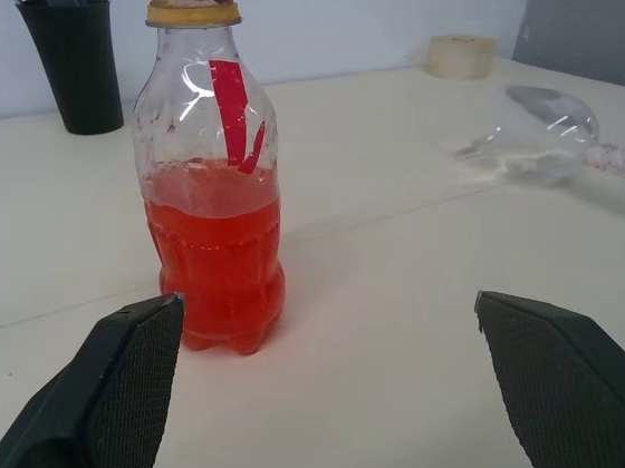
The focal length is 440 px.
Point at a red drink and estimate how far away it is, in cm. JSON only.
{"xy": [214, 261], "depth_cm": 17.8}
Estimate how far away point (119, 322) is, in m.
0.08
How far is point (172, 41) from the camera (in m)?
0.15
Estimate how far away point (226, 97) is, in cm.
15.1
